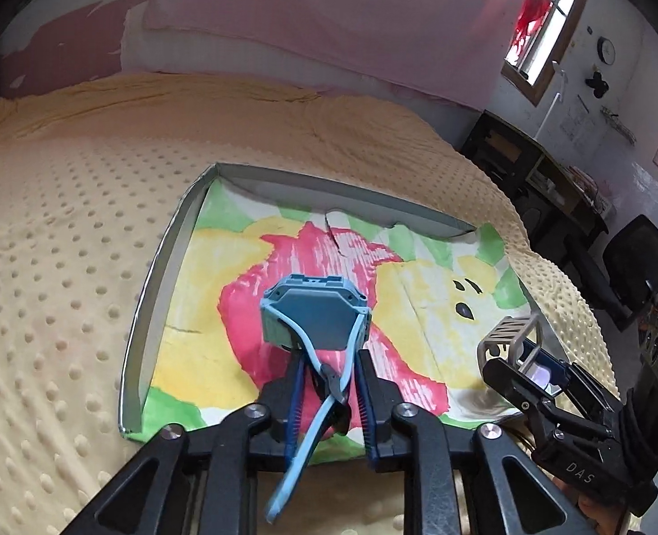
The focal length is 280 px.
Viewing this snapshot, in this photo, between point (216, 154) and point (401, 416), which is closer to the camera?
point (401, 416)

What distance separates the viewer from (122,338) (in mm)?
123

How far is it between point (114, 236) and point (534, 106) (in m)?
1.611

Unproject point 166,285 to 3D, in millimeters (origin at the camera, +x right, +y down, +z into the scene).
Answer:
(-99, 10, 148)

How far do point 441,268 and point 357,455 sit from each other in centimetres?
22.2

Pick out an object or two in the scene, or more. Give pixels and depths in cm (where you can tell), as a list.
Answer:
- blue watch (312,312): 13.2 cm
- painted paper (226,253): 20.1 cm
- tray (163,262): 14.7 cm
- yellow dotted blanket (64,244)

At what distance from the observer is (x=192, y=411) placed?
0.356 feet

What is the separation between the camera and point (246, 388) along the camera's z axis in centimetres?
13.2

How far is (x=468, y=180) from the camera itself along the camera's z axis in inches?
21.41

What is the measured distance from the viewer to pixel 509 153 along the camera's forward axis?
2.711 ft

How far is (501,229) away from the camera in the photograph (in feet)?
1.678

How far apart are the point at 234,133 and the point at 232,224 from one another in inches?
14.60

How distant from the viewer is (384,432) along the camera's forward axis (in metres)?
0.068

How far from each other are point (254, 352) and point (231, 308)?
0.034m

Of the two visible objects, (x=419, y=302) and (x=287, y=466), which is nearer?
(x=287, y=466)

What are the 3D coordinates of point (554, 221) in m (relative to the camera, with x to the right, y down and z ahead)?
(1.525, -0.348, 1.413)

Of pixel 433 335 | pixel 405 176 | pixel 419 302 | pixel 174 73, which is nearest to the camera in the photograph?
pixel 433 335

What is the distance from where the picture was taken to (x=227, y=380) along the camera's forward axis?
0.132 meters
